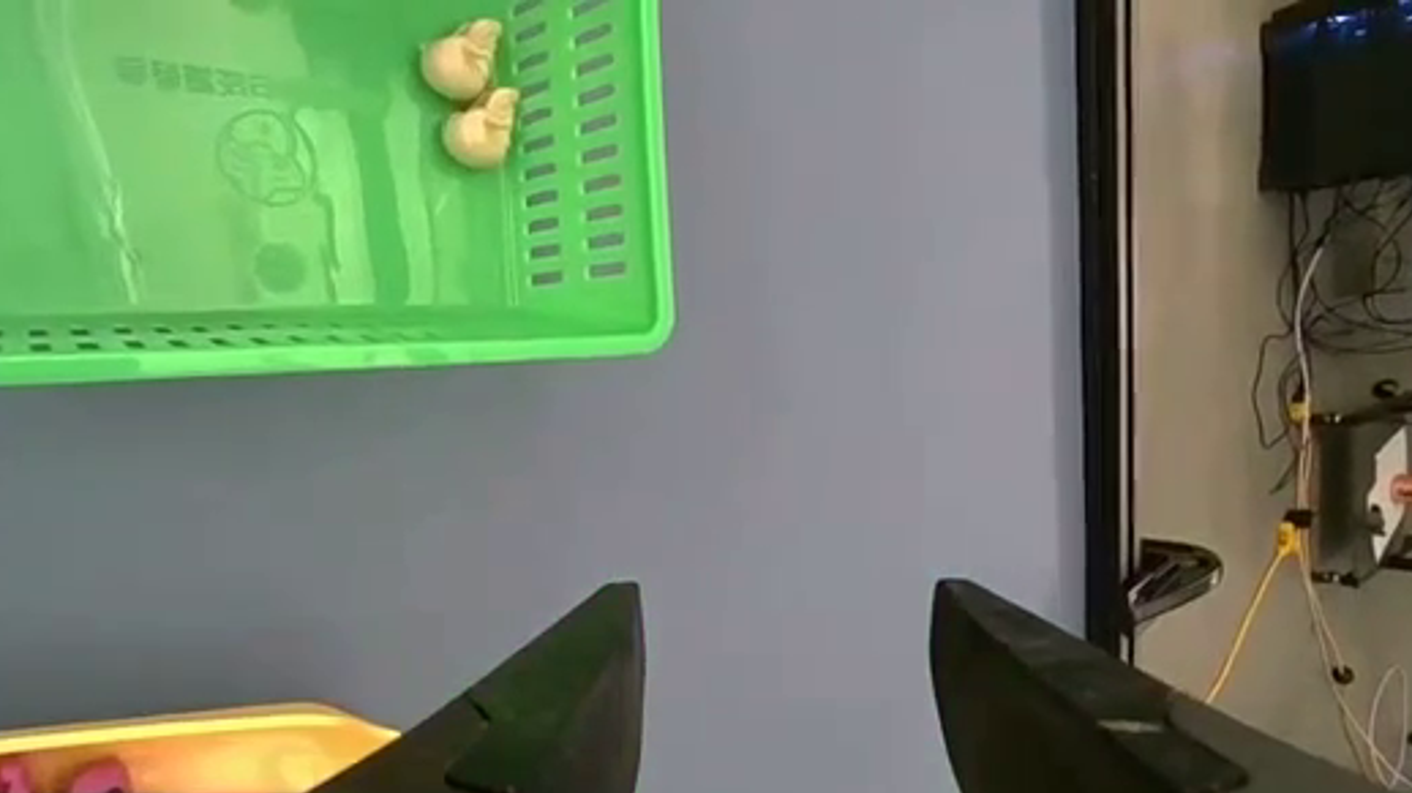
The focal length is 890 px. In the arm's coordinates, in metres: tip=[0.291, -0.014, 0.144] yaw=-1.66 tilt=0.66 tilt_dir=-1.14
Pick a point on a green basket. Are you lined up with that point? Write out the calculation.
Green basket: pixel (156, 194)
Spot straight below the gripper: (415, 532)
Gap right in the image ≈ -0.058 m
Gap up in the image ≈ 0.078 m
Image right, in the arm's axes = (cos(yaw), sin(yaw)) = (cos(-1.66), sin(-1.66)) = (-0.089, -0.996)
Image up, in the arm's axes = (-sin(yaw), cos(yaw)) = (0.996, -0.089)
Move = gap right × image right + gap up × image up = -0.058 × (-0.089, -0.996) + 0.078 × (0.996, -0.089) = (0.083, 0.051) m
New position = tip + move = (0.291, -0.014) + (0.083, 0.051) = (0.374, 0.037) m
Distance to move = √(0.083² + 0.051²) = 0.097 m
Lined up (within 0.02 m)? 0.097 ≥ 0.02, so no
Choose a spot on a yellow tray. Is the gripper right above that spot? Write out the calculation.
Yellow tray: pixel (235, 753)
Spot straight below the gripper: (415, 532)
Gap right in the image ≈ -0.045 m
Gap up in the image ≈ -0.050 m
Image right, in the arm's axes = (cos(yaw), sin(yaw)) = (cos(-1.66), sin(-1.66)) = (-0.089, -0.996)
Image up, in the arm's axes = (-sin(yaw), cos(yaw)) = (0.996, -0.089)
Move = gap right × image right + gap up × image up = -0.045 × (-0.089, -0.996) + (-0.050) × (0.996, -0.089) = (-0.046, 0.049) m
New position = tip + move = (0.291, -0.014) + (-0.046, 0.049) = (0.245, 0.035) m
Distance to move = √((-0.046)² + 0.049²) = 0.067 m
Lined up (within 0.02 m)? 0.067 ≥ 0.02, so no
